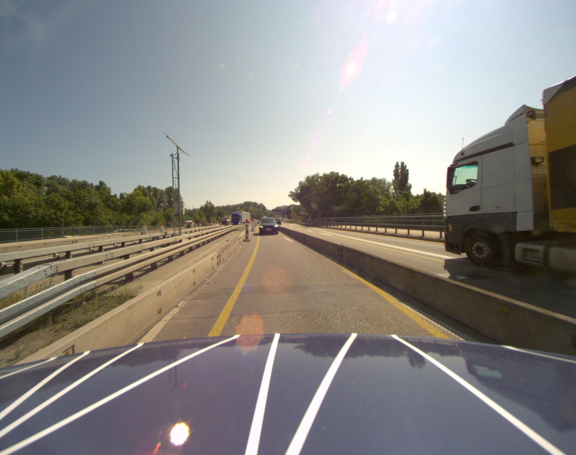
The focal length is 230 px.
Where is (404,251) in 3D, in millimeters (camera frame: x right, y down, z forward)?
(4656, 972, 9380)

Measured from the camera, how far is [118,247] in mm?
9129

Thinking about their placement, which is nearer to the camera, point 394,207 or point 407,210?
point 394,207

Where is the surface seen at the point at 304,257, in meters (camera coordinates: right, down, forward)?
(0.61, 1.16, 8.94)

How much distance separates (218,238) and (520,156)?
56.6 feet

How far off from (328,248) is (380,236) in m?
8.08

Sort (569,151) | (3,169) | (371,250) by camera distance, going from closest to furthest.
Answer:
1. (569,151)
2. (371,250)
3. (3,169)

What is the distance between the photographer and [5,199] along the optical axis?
82.6 feet

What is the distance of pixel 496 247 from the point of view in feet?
19.2

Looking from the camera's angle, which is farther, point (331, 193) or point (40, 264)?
point (331, 193)

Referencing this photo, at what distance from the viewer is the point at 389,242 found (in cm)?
1244

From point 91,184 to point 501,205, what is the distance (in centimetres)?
10051

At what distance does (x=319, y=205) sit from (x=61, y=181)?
296 feet

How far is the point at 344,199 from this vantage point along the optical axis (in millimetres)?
37237

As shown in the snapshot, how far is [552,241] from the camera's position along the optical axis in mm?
5506

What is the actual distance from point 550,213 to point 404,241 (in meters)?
8.25

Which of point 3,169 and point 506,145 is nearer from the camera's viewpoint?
point 506,145

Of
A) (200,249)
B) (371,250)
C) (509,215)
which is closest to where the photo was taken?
(509,215)

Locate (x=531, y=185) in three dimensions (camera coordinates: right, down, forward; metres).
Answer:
(5.12, -0.88, 5.00)

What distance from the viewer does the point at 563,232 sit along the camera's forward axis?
4583mm

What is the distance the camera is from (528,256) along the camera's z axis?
17.0 feet

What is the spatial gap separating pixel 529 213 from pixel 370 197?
3305 cm

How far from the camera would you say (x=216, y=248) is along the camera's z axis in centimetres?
1275
